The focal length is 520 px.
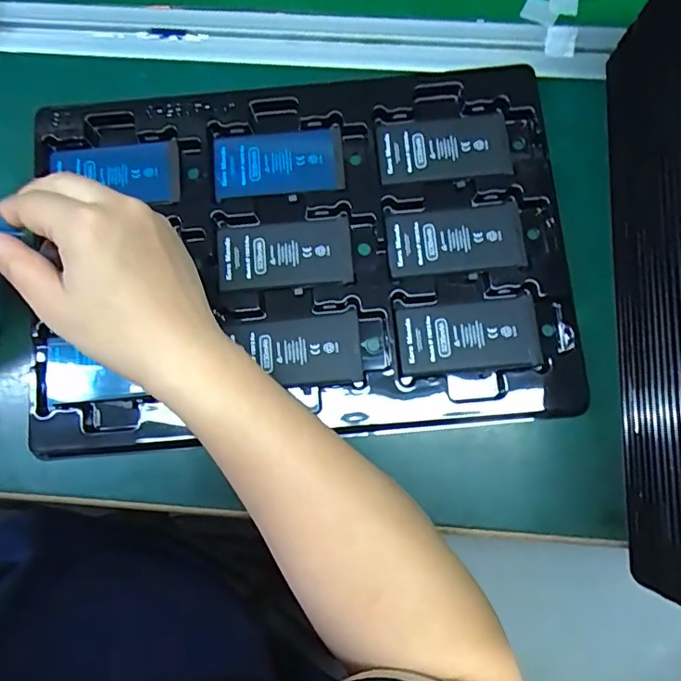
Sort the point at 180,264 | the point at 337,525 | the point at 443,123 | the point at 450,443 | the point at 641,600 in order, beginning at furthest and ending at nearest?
the point at 641,600, the point at 443,123, the point at 450,443, the point at 180,264, the point at 337,525

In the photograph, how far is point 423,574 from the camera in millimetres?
243

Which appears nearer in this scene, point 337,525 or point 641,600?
point 337,525

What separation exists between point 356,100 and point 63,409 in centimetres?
26.8

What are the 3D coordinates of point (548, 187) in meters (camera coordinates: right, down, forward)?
(0.132, -0.097, 0.329)

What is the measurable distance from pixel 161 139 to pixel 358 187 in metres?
0.136

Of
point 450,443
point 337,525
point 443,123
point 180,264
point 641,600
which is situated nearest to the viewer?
point 337,525

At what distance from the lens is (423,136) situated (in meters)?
0.336

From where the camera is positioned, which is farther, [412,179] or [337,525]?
[412,179]

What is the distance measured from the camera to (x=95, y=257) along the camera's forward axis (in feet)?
0.745

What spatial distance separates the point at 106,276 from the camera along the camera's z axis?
0.229 meters

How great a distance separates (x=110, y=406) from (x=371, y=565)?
0.187m

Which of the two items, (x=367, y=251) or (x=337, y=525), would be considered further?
(x=367, y=251)

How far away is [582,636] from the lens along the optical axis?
912 millimetres

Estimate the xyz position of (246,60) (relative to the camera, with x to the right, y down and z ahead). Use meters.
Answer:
(-0.066, -0.198, 0.365)

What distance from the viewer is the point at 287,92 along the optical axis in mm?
343

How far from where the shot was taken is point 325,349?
31.7 cm

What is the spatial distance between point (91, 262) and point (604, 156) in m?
0.317

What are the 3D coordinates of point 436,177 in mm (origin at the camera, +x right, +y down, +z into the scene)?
(63, -106, 338)

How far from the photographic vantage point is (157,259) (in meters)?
0.250

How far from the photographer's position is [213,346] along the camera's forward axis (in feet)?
0.850

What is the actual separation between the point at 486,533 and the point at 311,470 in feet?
0.413

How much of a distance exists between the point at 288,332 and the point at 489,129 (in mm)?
186
